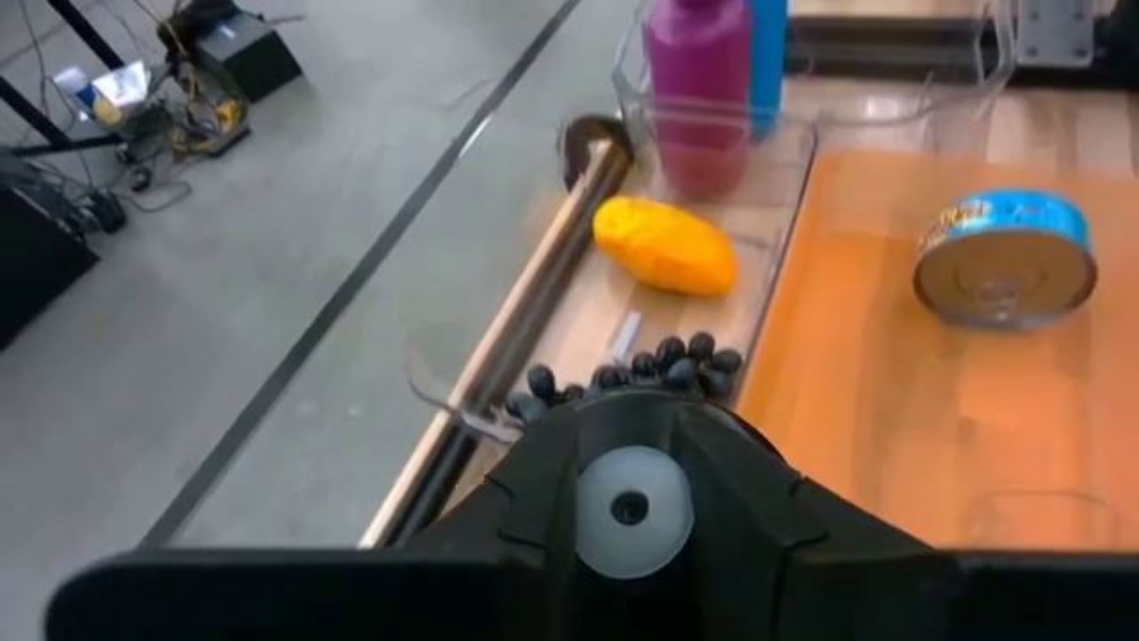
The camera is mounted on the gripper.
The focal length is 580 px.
- How long is the orange-yellow fruit?
(A) 5.3 cm (B) 11.0 cm
- (B)
- Find the true width of the orange-yellow fruit.
(A) 3.4 cm (B) 2.1 cm (C) 5.7 cm
- (C)
- What's the z-distance of the can at [1006, 264] from the camera?
(A) 12.4 cm (B) 7.8 cm (C) 32.0 cm (D) 19.9 cm
- (C)
- Find the distance between the orange-yellow fruit and the camera.
(A) 39.6 cm (B) 151.0 cm (C) 61.8 cm (D) 96.6 cm
- (A)
